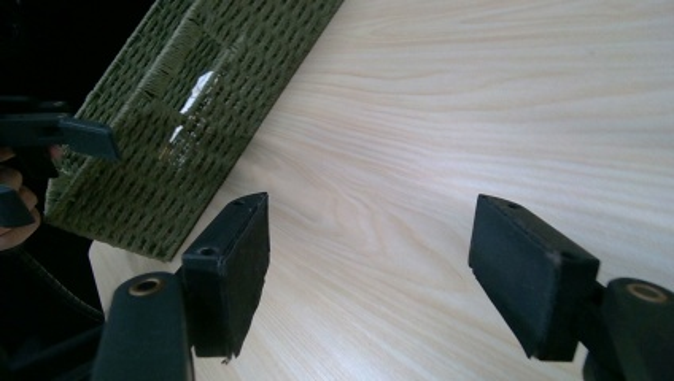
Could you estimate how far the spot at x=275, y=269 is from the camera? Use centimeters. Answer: ~27.6 centimeters
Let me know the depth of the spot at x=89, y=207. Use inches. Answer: ~12.5 inches
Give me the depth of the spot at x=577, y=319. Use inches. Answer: ~2.6 inches
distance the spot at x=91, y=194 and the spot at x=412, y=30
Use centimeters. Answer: ~32.6 centimeters
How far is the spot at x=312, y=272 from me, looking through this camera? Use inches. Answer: ~9.9 inches
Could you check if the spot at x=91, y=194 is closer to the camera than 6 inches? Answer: no
